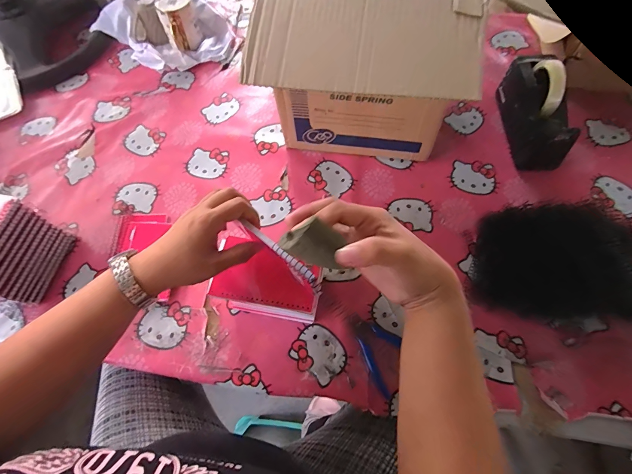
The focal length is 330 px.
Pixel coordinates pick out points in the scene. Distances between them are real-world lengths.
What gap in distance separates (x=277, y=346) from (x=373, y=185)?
0.335m

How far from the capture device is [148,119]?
0.712m

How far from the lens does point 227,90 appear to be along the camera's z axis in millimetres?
743

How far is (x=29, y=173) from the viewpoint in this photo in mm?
658

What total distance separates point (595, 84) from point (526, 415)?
2.111 ft

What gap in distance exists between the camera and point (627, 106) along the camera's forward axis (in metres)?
0.653

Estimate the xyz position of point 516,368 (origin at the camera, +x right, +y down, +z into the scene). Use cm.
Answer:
(29.1, 19.0, 48.2)

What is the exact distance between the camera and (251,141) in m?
0.679

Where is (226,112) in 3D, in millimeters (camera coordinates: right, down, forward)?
(-196, -270, 722)

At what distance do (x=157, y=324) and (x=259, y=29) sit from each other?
44.8 cm

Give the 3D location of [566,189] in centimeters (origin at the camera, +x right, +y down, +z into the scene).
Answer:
(45.2, -8.6, 60.0)

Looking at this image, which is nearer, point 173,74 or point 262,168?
point 262,168

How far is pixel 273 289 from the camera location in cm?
40.8

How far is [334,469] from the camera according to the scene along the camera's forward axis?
454 mm

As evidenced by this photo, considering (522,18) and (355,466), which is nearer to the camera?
(355,466)

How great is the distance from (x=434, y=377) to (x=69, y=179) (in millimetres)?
730

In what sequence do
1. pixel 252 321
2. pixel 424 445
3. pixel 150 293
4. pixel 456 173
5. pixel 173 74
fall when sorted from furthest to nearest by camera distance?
pixel 173 74 → pixel 456 173 → pixel 252 321 → pixel 150 293 → pixel 424 445

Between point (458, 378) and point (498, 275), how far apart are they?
27.9cm

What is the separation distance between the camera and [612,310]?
1.601 feet

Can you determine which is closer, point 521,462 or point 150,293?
point 150,293

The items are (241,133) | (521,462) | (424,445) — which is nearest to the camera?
(424,445)

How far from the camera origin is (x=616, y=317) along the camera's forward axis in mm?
497

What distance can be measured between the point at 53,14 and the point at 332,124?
0.784 m
